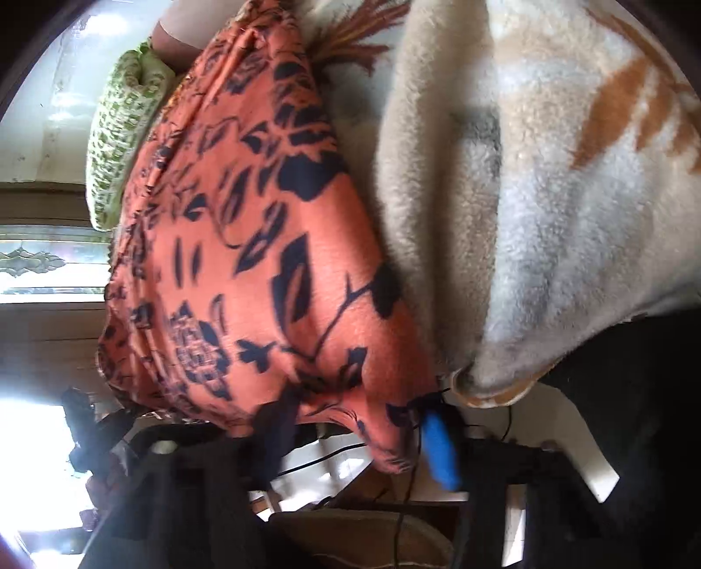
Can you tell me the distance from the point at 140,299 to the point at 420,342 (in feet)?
0.758

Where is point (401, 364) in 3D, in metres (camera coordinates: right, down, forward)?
(0.013, 0.016, 0.073)

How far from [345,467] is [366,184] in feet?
2.323

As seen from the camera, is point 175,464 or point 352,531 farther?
point 352,531

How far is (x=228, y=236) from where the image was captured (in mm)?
99

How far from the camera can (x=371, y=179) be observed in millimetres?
69

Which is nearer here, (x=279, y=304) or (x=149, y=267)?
(x=279, y=304)

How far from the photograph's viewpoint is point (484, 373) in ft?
0.258

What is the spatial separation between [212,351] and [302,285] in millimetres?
80

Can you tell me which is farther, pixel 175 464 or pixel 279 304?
pixel 279 304

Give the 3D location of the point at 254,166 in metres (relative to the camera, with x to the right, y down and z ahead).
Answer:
(-0.039, -0.055, 0.089)

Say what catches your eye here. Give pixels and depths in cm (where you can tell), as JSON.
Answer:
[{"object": "green patterned pillow", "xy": [118, 145]}, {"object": "blanket", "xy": [547, 196], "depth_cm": 4.1}]

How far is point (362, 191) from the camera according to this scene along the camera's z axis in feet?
0.236

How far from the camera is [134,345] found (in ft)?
0.657

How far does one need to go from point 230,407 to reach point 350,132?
0.155 metres

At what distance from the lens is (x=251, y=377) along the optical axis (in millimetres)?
114

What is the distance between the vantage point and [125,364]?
20.6cm

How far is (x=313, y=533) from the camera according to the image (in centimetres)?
22.6
